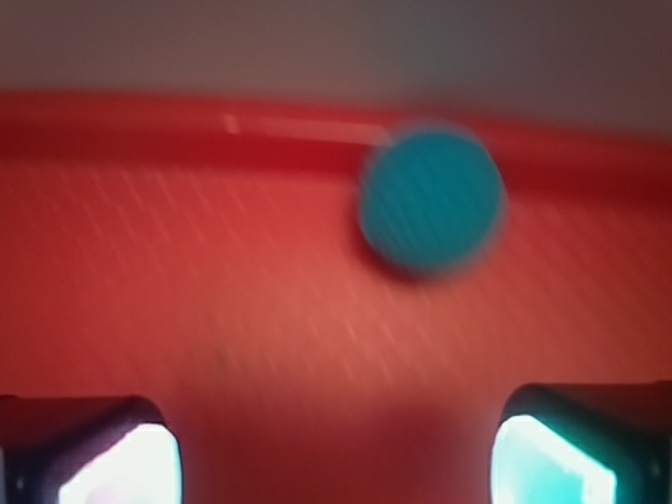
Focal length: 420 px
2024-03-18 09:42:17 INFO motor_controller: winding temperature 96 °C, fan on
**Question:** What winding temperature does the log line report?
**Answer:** The log line reports a winding temperature of 96 °C.

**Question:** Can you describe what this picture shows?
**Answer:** A blurry close-up shows a round teal object against the edge of a red tray-like surface, with two dark gripper fingers with bright, shiny tips at the bottom corners.

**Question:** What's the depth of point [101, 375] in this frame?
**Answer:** Around 12.8 centimeters.

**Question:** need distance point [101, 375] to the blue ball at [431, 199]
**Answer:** About 11.9 centimeters.

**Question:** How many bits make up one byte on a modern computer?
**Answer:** Eight bits

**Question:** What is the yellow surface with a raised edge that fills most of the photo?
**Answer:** The surface is actually red, not yellow, and it looks like the inside of a tray or bin.

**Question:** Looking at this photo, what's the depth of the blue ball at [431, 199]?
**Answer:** It's 13.2 centimeters away.

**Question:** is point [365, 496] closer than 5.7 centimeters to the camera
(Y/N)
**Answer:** N

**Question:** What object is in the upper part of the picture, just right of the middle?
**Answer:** It is a round teal object that looks like a ball.

